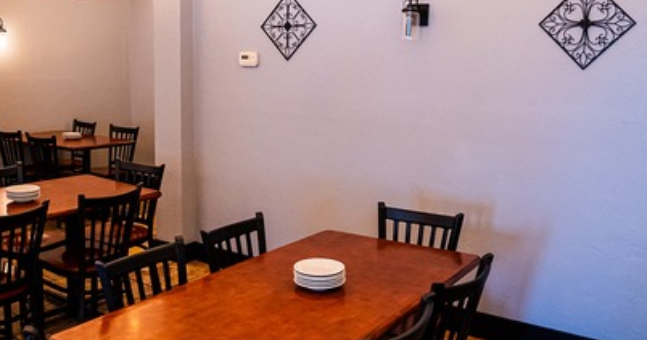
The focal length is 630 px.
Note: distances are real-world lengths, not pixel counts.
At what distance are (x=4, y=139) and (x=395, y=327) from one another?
17.6 feet

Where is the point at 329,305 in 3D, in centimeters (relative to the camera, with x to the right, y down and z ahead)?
(1, 47, 223)

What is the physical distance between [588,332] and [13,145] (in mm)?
5481

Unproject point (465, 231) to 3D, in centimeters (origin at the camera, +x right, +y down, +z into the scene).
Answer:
(83, 36, 386)

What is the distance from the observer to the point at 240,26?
4.64 m

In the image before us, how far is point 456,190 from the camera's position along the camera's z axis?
386cm

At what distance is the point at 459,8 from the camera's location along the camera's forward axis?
3.69 meters

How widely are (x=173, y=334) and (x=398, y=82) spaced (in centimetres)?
247

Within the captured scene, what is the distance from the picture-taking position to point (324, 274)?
235 cm

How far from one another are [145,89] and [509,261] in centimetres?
526

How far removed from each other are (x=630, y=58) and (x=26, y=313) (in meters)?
3.55

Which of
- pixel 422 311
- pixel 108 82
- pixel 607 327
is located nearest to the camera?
pixel 422 311

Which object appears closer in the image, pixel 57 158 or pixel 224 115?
pixel 224 115

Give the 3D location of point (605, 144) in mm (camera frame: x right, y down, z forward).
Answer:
(1448, -140, 3417)

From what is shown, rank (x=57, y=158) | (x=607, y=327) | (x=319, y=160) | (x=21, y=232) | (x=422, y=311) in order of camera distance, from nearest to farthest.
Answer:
(x=422, y=311) < (x=21, y=232) < (x=607, y=327) < (x=319, y=160) < (x=57, y=158)

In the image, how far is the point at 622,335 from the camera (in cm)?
354

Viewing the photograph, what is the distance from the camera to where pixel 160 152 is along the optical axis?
5109mm

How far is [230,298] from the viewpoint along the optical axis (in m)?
2.25

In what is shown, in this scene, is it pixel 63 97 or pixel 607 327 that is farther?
pixel 63 97

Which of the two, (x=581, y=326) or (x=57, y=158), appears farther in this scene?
(x=57, y=158)

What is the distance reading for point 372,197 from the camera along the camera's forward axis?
4184mm

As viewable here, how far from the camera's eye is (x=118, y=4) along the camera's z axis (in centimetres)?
742
